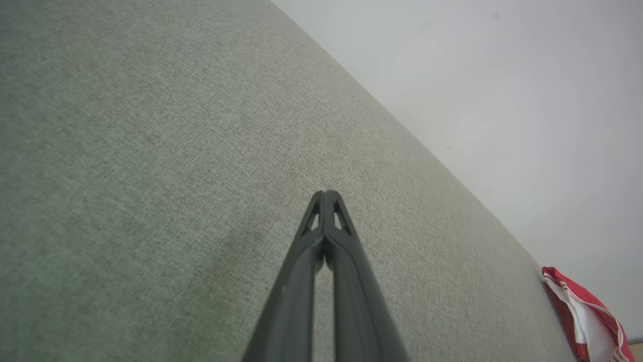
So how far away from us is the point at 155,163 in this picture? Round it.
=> 0.13 metres
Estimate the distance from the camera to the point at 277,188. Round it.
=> 0.16 metres
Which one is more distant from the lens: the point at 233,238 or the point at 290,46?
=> the point at 290,46
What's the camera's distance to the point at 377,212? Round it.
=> 0.21 metres
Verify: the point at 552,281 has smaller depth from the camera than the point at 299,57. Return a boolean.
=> false
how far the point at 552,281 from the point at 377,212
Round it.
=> 0.45 metres
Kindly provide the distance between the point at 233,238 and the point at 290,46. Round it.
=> 0.25 metres
